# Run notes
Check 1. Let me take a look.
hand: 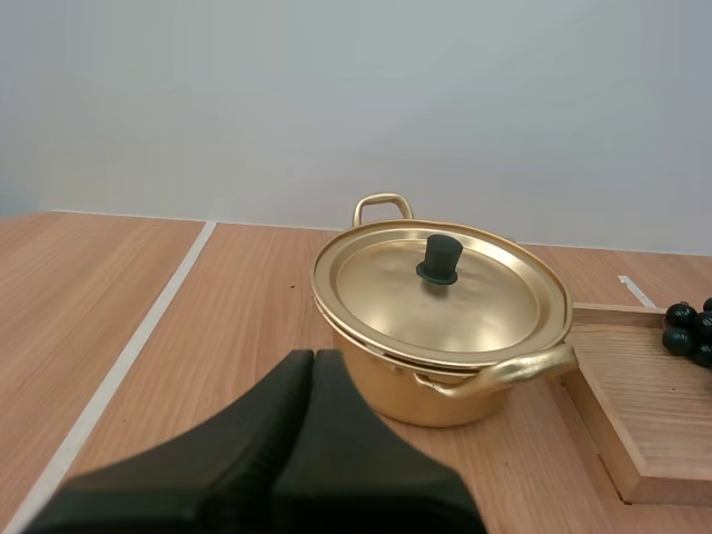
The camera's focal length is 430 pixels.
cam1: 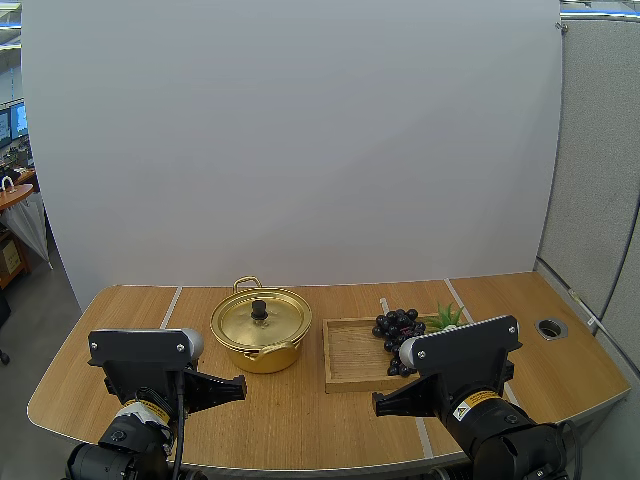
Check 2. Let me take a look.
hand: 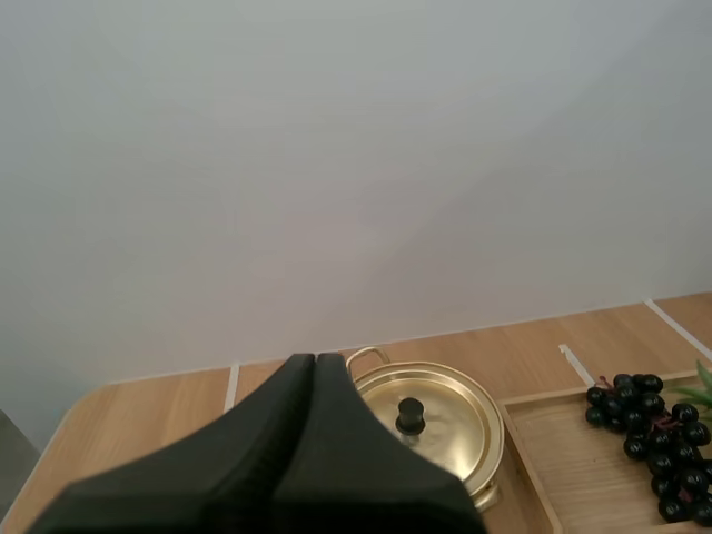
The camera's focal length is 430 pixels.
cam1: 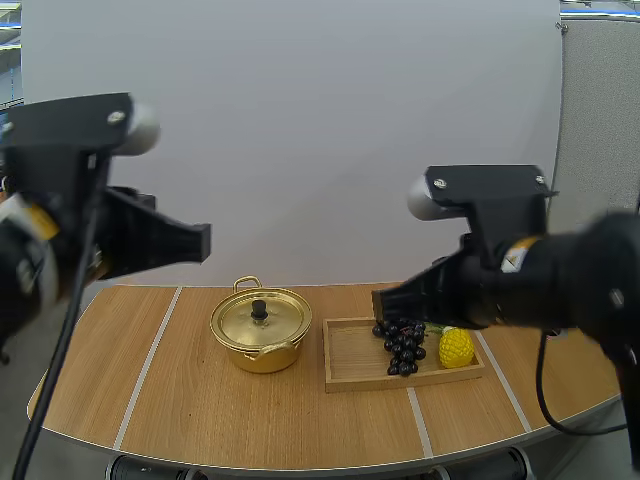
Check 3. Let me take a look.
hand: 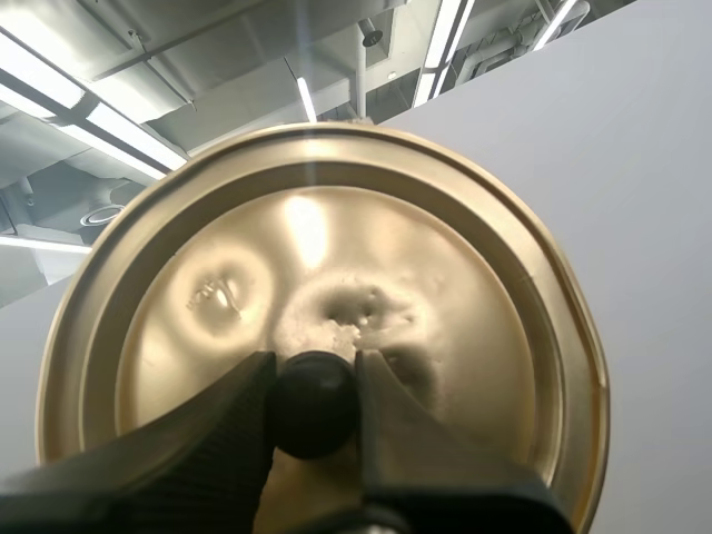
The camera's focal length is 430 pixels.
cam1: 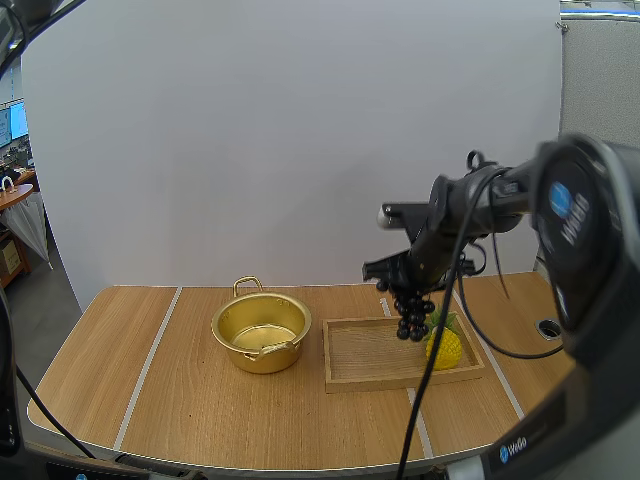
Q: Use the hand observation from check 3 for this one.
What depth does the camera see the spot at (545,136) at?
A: approx. 27.5 centimetres
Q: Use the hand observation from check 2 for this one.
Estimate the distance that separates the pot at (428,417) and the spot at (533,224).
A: approx. 28.0 centimetres
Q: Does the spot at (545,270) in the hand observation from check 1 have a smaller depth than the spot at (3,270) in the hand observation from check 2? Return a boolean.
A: true
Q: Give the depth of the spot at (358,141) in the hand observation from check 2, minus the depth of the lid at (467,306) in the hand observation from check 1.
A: 19.6 centimetres
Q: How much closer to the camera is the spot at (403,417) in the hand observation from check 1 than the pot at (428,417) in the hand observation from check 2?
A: 15.1 centimetres
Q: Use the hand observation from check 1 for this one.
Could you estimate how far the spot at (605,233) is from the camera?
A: approx. 50.1 centimetres
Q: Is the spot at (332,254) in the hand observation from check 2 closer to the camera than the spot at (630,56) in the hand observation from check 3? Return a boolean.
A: false
